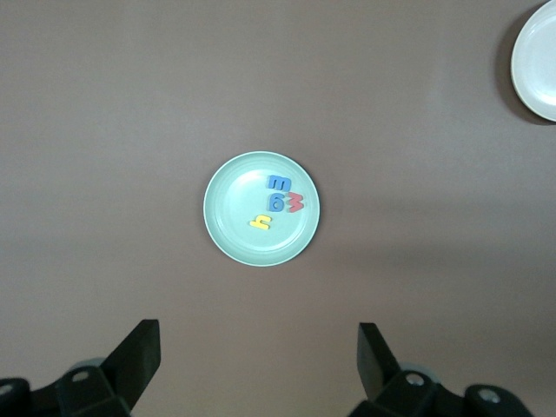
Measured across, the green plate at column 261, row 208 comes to 20 centimeters.
